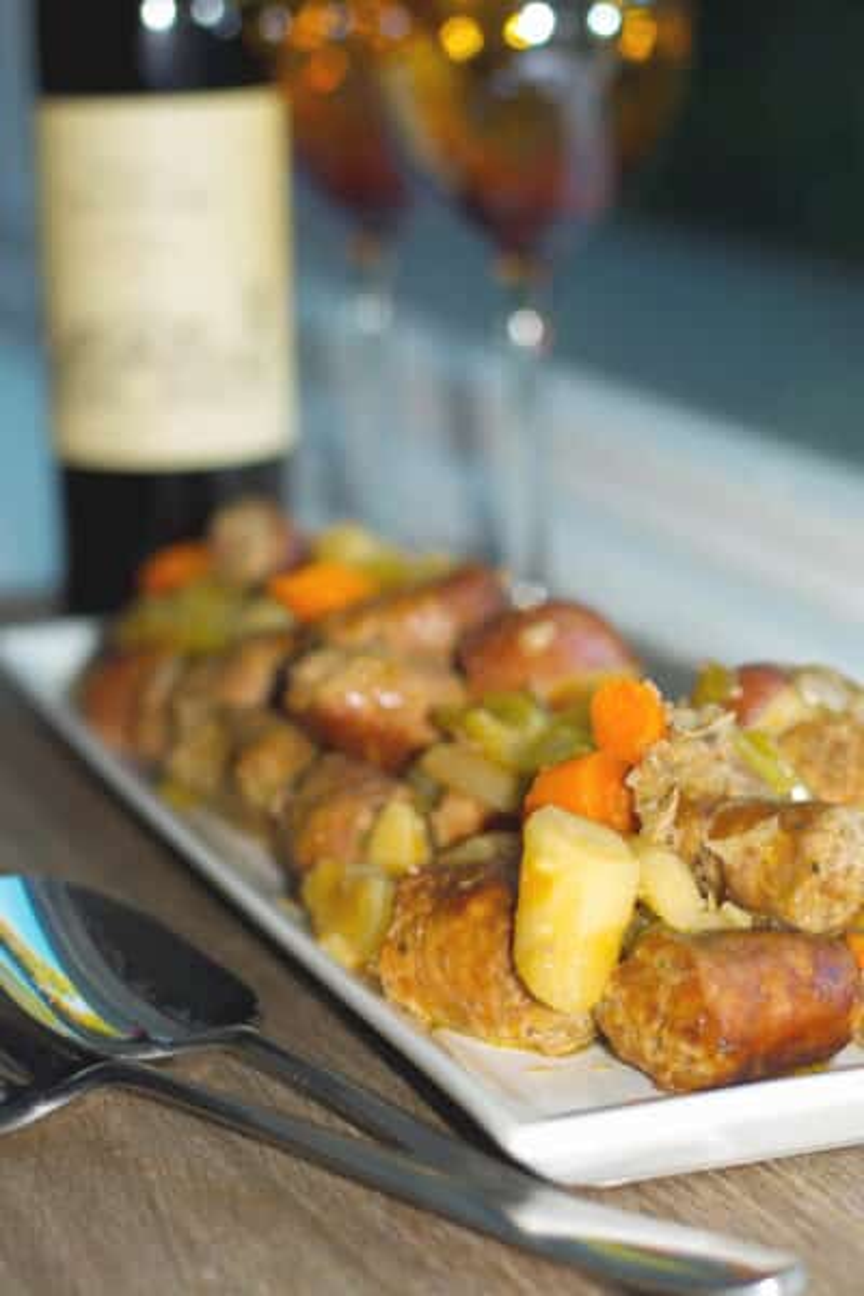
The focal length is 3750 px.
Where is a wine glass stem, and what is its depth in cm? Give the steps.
Location: (521, 437)
Opposite edges: (519, 275), (528, 582)
Span in pixels = √((528 − 519)² + (582 − 275)²) = 307 px
Real span ≈ 9.4 cm
Distance = focal length × real span ÷ span in pixels = 3750 × 9.4 ÷ 307 = 114.8 cm
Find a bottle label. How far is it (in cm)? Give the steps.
Location: (169, 277)
Opposite edges: (160, 96), (173, 467)
Span in pixels = √((173 − 160)² + (467 − 96)²) = 371 px
Real span ≈ 10.9 cm
Distance = focal length × real span ÷ span in pixels = 3750 × 10.9 ÷ 371 = 110.2 cm
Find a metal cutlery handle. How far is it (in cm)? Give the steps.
Location: (495, 1217)
Opposite edges: (87, 1074), (793, 1294)
Span in pixels = √((793 − 87)² + (1294 − 1074)²) = 739 px
Real span ≈ 13.0 cm
Distance = focal length × real span ÷ span in pixels = 3750 × 13.0 ÷ 739 = 66.0 cm
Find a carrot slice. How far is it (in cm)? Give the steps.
Location: (586, 789)
Opposite edges: (534, 783), (631, 795)
Span in pixels = √((631 − 534)² + (795 − 783)²) = 98 px
Real span ≈ 2.0 cm
Distance = focal length × real span ÷ span in pixels = 3750 × 2.0 ÷ 98 = 76.5 cm
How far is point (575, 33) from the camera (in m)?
1.039
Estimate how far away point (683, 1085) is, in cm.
70.5
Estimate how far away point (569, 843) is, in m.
0.722
